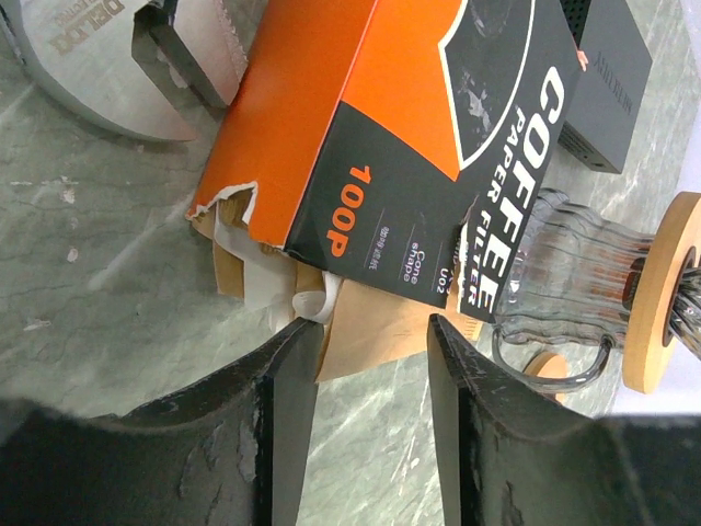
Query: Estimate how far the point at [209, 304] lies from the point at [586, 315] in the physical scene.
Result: 21.1 centimeters
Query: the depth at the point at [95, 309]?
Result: 14.3 centimeters
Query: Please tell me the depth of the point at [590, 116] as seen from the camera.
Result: 31.0 centimeters
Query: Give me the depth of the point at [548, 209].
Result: 28.5 centimeters
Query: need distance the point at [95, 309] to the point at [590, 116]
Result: 31.3 centimeters
